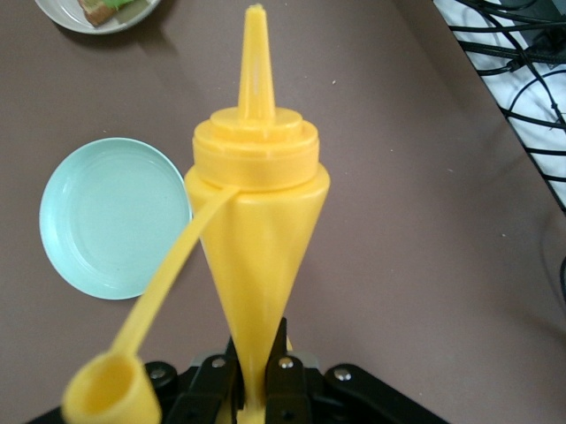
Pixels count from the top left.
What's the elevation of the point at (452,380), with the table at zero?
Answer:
0.000 m.
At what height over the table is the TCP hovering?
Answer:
0.258 m.
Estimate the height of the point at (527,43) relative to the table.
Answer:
0.022 m.
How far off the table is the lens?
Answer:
0.422 m.
